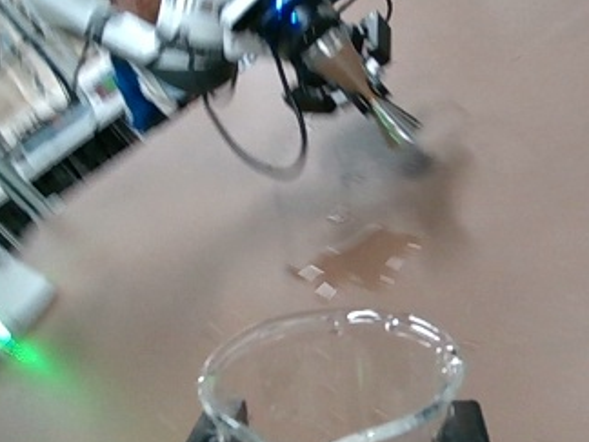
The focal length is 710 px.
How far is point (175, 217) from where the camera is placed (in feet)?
3.604

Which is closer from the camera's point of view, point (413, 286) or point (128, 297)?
point (413, 286)

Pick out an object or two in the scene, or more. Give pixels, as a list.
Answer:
- clear glass beaker (331, 437)

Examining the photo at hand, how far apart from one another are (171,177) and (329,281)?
2.350 ft

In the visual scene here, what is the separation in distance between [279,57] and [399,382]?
555 millimetres

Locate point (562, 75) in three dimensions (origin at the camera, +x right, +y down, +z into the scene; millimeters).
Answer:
(265, -144, 661)

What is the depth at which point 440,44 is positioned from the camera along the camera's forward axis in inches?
37.55

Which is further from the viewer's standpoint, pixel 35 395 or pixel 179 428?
pixel 35 395

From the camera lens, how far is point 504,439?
387 mm

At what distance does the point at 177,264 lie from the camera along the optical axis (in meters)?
0.935

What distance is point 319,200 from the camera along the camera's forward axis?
80.4 centimetres

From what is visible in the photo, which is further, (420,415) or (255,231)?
(255,231)

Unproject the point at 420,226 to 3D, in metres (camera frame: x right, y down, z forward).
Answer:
(0.113, 0.005, 0.619)

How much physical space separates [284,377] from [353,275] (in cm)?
46.6

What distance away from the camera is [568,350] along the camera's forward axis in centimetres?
40.3

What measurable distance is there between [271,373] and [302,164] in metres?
0.774

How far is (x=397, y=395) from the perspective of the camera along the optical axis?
0.163 m

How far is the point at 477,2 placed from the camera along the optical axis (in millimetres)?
999
